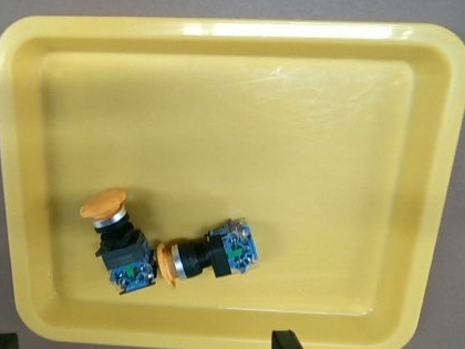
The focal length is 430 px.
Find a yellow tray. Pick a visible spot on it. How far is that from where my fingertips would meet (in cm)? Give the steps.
Where the fingertips would meet: pixel (145, 339), depth ≈ 16.4 cm
Yellow tray: pixel (312, 131), depth ≈ 32.9 cm
Ahead = object depth - fingertip depth = 32.9 - 16.4 = 16.5 cm
Right of the fingertips ≈ 11.7 cm
Down from the fingertips ≈ -10.0 cm
Distance = √(ahead² + right² + down²) = √(16.5² + 11.7² + (-10.0)²) = 22.6 cm
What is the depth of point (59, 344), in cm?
40.0
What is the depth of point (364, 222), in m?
0.347
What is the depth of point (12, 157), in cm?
32.3
